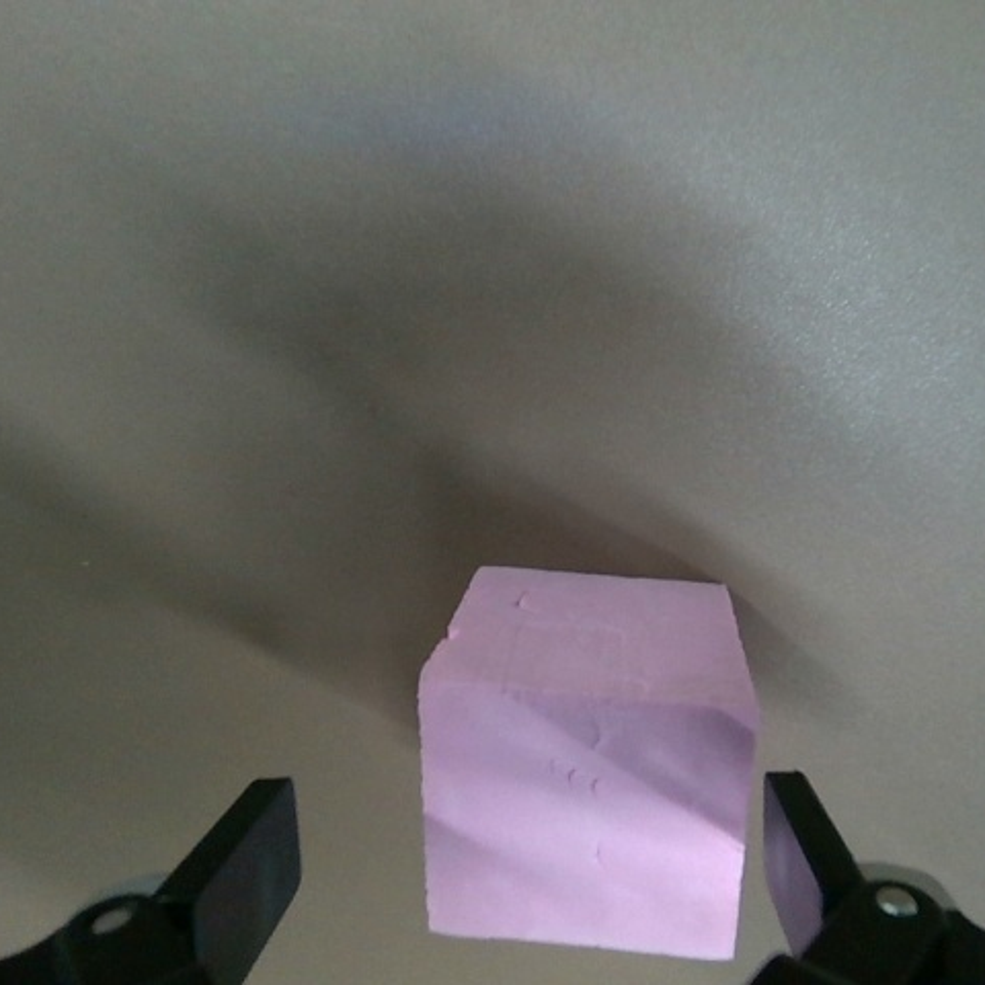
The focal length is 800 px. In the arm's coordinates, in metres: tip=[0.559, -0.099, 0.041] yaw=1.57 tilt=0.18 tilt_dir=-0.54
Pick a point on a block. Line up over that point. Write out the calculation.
Block: at (587, 702)
Spot straight below the gripper: (532, 784)
Error right in the image ≈ 0.012 m
Error up in the image ≈ 0.027 m
Image right, in the arm's axes = (cos(yaw), sin(yaw)) = (cos(1.57), sin(1.57)) = (0.001, 1.000)
Image up, in the arm's axes = (-sin(yaw), cos(yaw)) = (-1.000, 0.001)
Move = error right × image right + error up × image up = 0.012 × (0.001, 1.000) + 0.027 × (-1.000, 0.001) = (-0.027, 0.012) m
New position = tip + move = (0.559, -0.099) + (-0.027, 0.012) = (0.532, -0.087) m
Length of the move = √((-0.027)² + 0.012²) = 0.030 m
Lined up already (within 0.02 m)? 0.030 ≥ 0.02, so no
